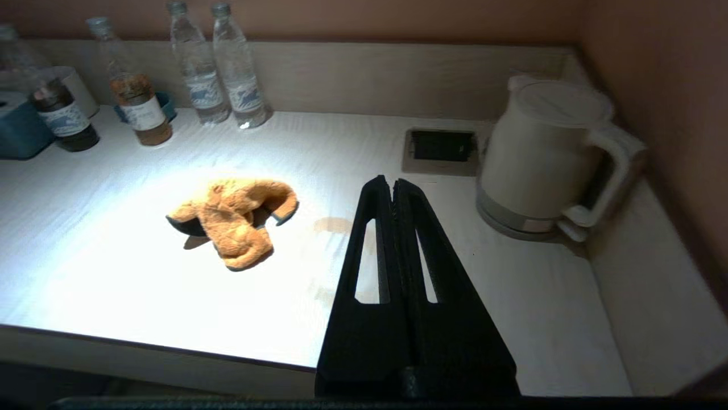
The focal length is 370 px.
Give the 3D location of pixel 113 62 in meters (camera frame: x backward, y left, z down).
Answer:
(-0.639, 0.442, -0.251)

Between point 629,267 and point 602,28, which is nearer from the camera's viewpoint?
point 629,267

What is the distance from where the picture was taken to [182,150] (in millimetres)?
724

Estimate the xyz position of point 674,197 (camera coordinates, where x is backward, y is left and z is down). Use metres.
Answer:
(-0.366, -0.312, -0.009)

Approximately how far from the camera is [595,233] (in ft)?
1.58

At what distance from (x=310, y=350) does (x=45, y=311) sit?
0.37 m

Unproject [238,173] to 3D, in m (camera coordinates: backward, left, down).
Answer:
(-0.661, 0.229, -0.058)

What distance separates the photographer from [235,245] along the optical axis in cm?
50.8

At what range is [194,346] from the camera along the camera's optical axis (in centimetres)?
44.3

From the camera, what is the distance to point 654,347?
0.36 metres

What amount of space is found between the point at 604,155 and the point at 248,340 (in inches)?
19.12

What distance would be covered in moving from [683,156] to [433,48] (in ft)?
1.39

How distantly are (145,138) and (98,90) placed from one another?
248 millimetres

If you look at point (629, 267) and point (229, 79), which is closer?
point (629, 267)

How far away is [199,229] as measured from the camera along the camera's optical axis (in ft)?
1.78

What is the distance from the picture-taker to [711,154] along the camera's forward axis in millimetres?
328

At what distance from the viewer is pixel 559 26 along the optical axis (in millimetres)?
613

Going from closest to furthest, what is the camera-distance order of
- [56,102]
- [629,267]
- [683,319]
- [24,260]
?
[683,319], [629,267], [24,260], [56,102]

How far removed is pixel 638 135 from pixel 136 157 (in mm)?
821

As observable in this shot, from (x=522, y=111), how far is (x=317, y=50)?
0.42 metres

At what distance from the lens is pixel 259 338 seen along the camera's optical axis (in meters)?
0.45

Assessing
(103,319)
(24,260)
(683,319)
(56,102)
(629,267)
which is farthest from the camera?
(56,102)
